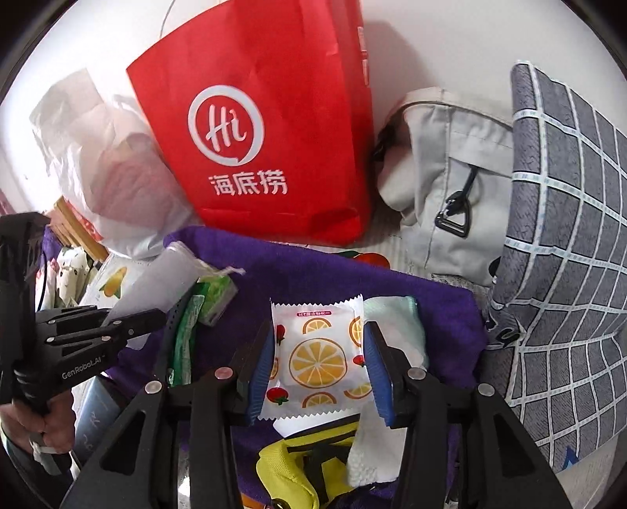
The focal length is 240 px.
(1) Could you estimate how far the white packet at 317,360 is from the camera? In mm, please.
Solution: 114 mm
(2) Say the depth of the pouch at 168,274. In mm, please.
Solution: 176 mm
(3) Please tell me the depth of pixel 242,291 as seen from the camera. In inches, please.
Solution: 9.7 in
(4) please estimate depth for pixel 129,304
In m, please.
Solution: 0.153 m
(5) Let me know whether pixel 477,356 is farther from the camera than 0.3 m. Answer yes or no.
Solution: No
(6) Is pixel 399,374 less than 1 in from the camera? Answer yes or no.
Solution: No
